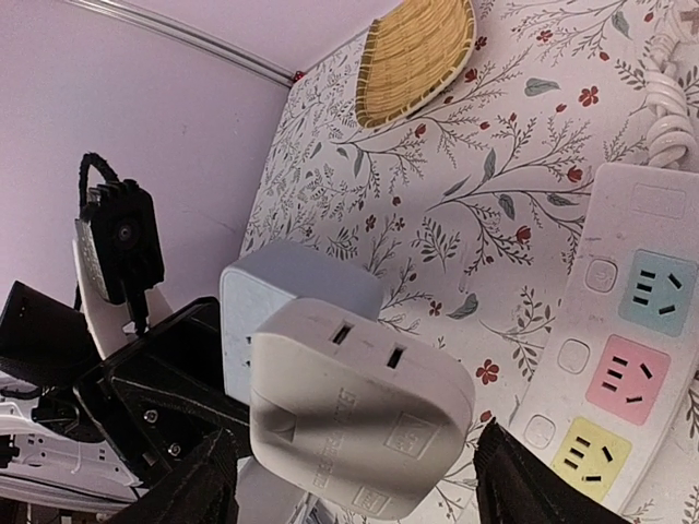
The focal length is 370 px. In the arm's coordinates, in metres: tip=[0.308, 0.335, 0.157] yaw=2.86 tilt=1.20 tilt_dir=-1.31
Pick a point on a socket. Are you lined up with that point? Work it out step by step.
Socket: pixel (591, 457)
Where the gripper would land if it went straight down: (356, 450)
Error right in the image ≈ 0.023 m
Error up in the image ≈ -0.019 m
Image right, in the arm's axes = (cos(yaw), sin(yaw)) = (cos(2.86), sin(2.86)) = (-0.961, 0.278)
Image up, in the arm's axes = (-sin(yaw), cos(yaw)) = (-0.278, -0.961)
Move = error right * image right + error up * image up = 0.023 * (-0.961, 0.278) + (-0.019) * (-0.278, -0.961) = (-0.017, 0.025) m
Goal = tip + move = (0.308, 0.335) + (-0.017, 0.025) = (0.291, 0.360) m
Distance to move = sqrt((-0.017)^2 + 0.025^2) = 0.030 m
Lined up (within 0.02 m)? 0.030 >= 0.02, so no
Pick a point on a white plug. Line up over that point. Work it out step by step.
White plug: pixel (363, 408)
Where the gripper would land if it went straight down: (356, 450)
Error right in the image ≈ 0.020 m
Error up in the image ≈ 0.010 m
Image right, in the arm's axes = (cos(yaw), sin(yaw)) = (cos(2.86), sin(2.86)) = (-0.961, 0.278)
Image up, in the arm's axes = (-sin(yaw), cos(yaw)) = (-0.278, -0.961)
Move = error right * image right + error up * image up = 0.020 * (-0.961, 0.278) + 0.010 * (-0.278, -0.961) = (-0.022, -0.004) m
Goal = tip + move = (0.308, 0.335) + (-0.022, -0.004) = (0.286, 0.331) m
Distance to move = sqrt((-0.022)^2 + (-0.004)^2) = 0.022 m
Lined up before moving (within 0.02 m)? 0.022 >= 0.02, so no
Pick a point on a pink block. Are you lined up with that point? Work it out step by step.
Pink block: pixel (631, 370)
Where the gripper would land if it went straight down: (356, 450)
Error right in the image ≈ 0.049 m
Error up in the image ≈ 0.016 m
Image right, in the arm's axes = (cos(yaw), sin(yaw)) = (cos(2.86), sin(2.86)) = (-0.961, 0.278)
Image up, in the arm's axes = (-sin(yaw), cos(yaw)) = (-0.278, -0.961)
Move = error right * image right + error up * image up = 0.049 * (-0.961, 0.278) + 0.016 * (-0.278, -0.961) = (-0.052, -0.002) m
Goal = tip + move = (0.308, 0.335) + (-0.052, -0.002) = (0.256, 0.333) m
Distance to move = sqrt((-0.052)^2 + (-0.002)^2) = 0.052 m
Lined up (within 0.02 m)? 0.052 >= 0.02, so no
